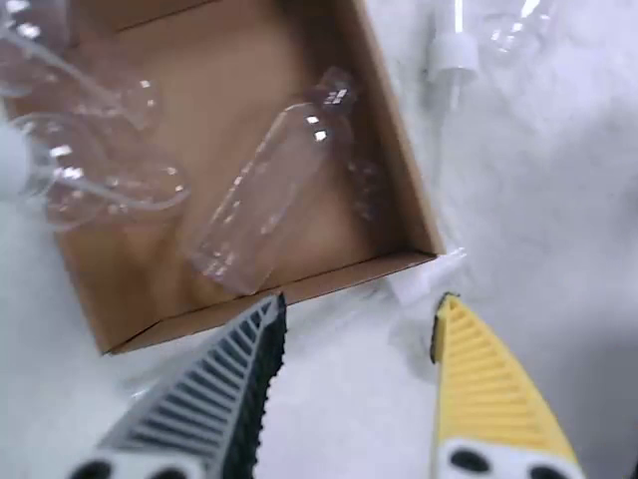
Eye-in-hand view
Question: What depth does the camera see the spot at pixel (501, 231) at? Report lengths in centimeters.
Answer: Maybe 22.7 cm.

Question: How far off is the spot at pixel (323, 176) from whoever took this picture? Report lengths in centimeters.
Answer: Looks like 22.4 cm.

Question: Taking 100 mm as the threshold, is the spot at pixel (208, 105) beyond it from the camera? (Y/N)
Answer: Y

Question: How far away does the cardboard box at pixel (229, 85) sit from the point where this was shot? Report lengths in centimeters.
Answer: It's 22.3 cm away.

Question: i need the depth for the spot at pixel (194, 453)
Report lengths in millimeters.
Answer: It's about 79 mm away.

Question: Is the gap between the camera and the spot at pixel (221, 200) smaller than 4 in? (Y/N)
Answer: N

